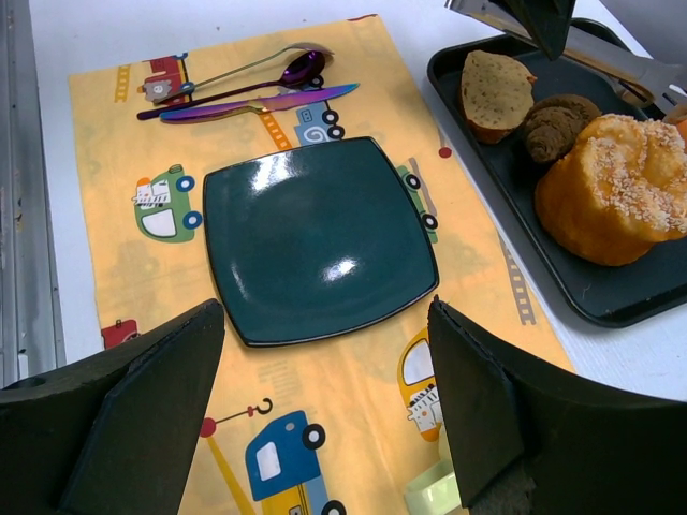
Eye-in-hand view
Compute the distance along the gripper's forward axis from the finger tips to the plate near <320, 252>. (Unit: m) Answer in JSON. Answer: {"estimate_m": 0.153}
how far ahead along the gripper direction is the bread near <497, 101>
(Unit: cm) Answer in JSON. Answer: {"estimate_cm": 32.7}
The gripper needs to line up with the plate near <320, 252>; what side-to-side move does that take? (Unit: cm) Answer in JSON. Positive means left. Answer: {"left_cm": 1.5}
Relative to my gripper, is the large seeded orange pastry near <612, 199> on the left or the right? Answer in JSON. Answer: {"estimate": "right"}
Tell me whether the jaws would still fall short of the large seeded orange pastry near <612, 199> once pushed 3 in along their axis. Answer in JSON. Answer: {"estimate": true}
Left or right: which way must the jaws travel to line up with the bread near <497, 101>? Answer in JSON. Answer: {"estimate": "right"}
